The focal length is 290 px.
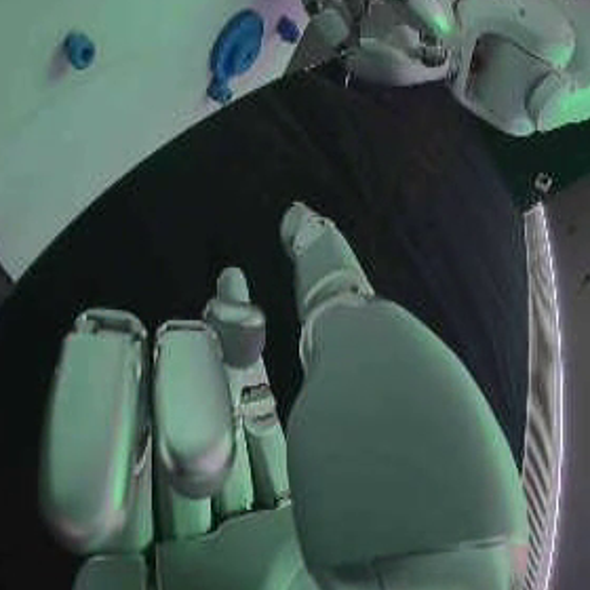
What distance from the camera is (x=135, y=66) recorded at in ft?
0.520

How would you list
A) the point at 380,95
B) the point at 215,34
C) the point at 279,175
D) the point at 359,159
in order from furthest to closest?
the point at 380,95 → the point at 359,159 → the point at 279,175 → the point at 215,34

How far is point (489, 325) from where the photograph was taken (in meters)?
1.126

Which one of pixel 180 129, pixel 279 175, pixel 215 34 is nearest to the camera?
pixel 215 34

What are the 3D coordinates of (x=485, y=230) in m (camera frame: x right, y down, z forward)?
(1.093, -0.327, 1.417)

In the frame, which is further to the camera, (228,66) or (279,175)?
(279,175)

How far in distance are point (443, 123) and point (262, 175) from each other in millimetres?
1531

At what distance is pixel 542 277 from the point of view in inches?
65.36

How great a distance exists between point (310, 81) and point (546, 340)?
1.806m

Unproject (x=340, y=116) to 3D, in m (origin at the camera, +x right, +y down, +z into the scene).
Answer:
(0.176, -0.574, 1.059)

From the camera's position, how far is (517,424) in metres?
1.028

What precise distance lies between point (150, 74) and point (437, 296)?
103.7 cm

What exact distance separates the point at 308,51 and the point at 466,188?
1467 millimetres

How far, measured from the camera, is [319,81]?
108.8cm

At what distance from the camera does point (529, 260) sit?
174.5 centimetres

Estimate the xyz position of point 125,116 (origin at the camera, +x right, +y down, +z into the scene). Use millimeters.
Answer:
(-130, -114, 184)

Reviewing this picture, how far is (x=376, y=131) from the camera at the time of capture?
114.8 centimetres

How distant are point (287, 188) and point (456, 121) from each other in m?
1.788

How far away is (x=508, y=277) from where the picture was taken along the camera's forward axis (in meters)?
1.414

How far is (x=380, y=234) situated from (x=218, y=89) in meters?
0.769

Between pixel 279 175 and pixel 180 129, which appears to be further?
pixel 279 175

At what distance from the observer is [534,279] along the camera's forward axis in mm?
1613
